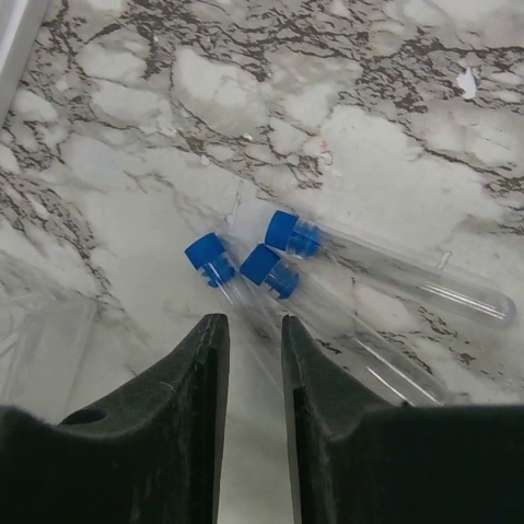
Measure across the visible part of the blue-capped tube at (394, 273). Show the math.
Real span: about 8.7 cm
Opposite edges: (269, 225), (513, 319)
Span in the image = sqrt((513 - 269)^2 + (319 - 225)^2) = 261 px
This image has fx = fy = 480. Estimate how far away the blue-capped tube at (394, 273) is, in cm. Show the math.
Depth = focal length * real span / span in the image = 480 * 8.7 / 261 = 16.0 cm
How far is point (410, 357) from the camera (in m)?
0.16
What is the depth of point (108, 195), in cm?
17.9
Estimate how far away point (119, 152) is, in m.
0.18
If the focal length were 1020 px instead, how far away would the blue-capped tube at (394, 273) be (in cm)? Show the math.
Depth = focal length * real span / span in the image = 1020 * 8.7 / 261 = 34.0 cm
